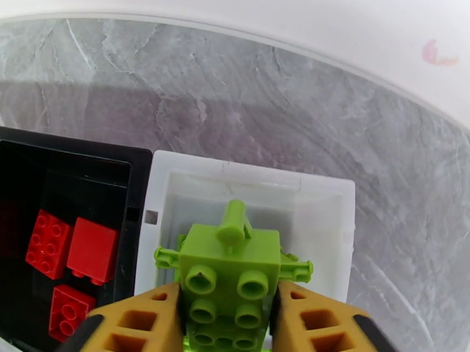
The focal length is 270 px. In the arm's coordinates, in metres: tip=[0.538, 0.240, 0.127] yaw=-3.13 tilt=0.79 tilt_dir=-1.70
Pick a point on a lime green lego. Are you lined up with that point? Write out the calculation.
Lime green lego: pixel (230, 265)
Going straight down, the gripper lands at: (231, 293)
Error right in the image ≈ -0.004 m
Error up in the image ≈ 0.012 m
Image right, in the arm's axes = (cos(yaw), sin(yaw)) = (cos(-3.13), sin(-3.13)) = (-1.000, -0.012)
Image up, in the arm's axes = (-sin(yaw), cos(yaw)) = (0.012, -1.000)
Move = error right · image right + error up · image up = -0.004 · (-1.000, -0.012) + 0.012 · (0.012, -1.000) = (0.004, -0.012) m
Goal = tip + move = (0.538, 0.240) + (0.004, -0.012) = (0.542, 0.228) m
Distance to move = √(0.004² + (-0.012)²) = 0.013 m
Lined up (within 0.02 m)? 0.013 < 0.02, so yes
